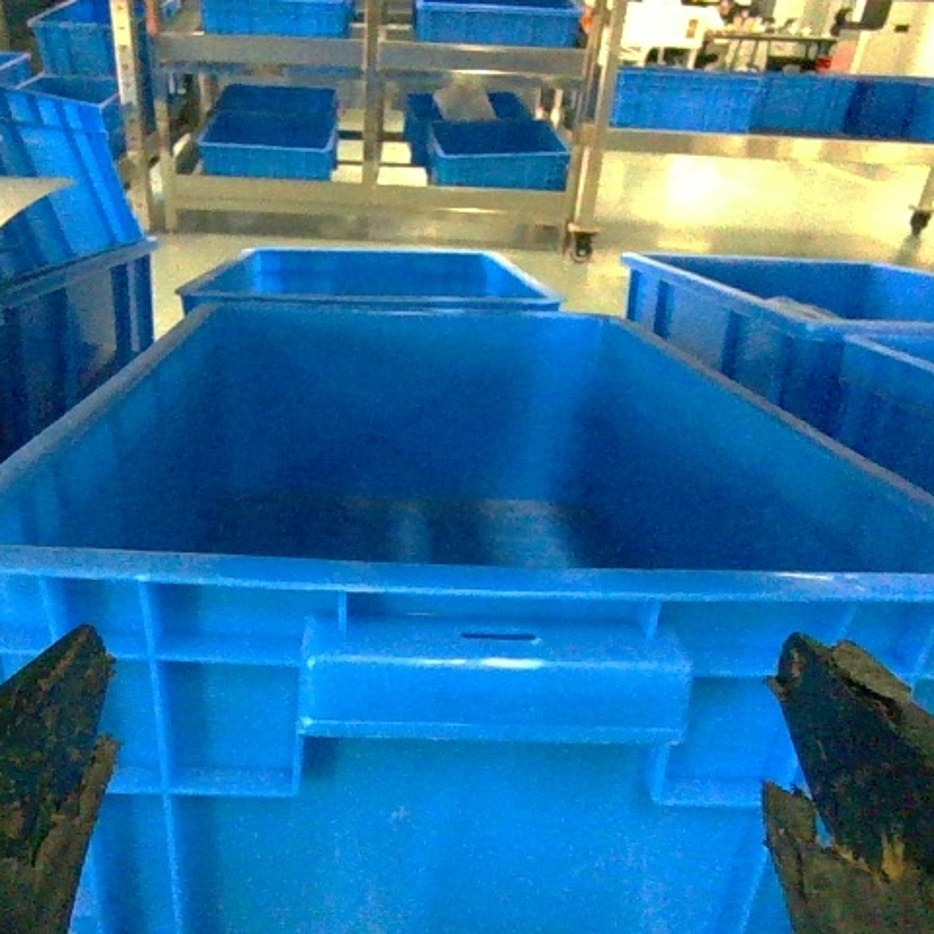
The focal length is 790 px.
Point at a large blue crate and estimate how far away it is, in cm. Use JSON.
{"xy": [460, 281], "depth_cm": 100.2}
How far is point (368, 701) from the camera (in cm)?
20.3
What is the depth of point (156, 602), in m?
0.20
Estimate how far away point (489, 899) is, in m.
0.25
